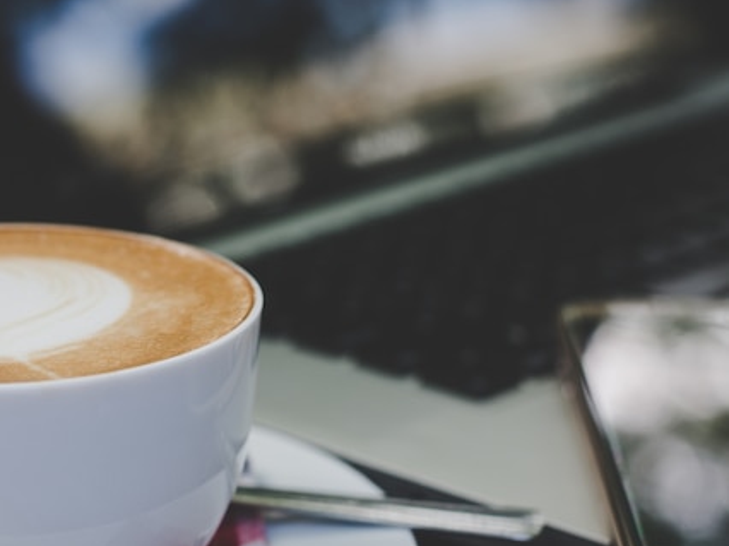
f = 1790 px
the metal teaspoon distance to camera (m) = 0.385
